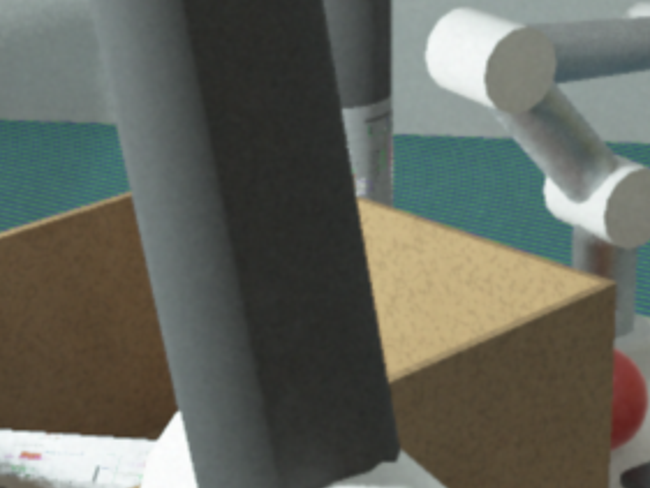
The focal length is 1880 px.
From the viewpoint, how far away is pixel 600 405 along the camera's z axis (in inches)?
41.77

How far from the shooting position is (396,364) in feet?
3.867

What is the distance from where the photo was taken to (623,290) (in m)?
1.292

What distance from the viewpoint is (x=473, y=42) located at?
1.175 metres

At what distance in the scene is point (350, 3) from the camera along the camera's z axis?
1.359 metres

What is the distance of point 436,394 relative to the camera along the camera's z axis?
95.6 centimetres

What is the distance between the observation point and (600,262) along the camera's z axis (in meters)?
1.283

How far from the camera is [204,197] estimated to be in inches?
25.68
